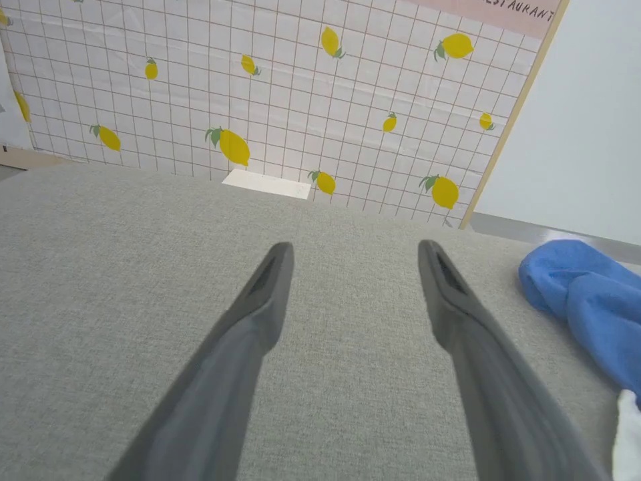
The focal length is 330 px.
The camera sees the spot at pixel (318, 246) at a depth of 315 millimetres.
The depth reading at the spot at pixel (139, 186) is 369 millimetres.
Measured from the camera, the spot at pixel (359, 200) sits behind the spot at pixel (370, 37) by 235 millimetres.
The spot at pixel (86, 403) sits 174 millimetres from the camera.
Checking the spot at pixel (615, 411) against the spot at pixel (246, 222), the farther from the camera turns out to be the spot at pixel (246, 222).
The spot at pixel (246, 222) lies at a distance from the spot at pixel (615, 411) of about 335 millimetres.
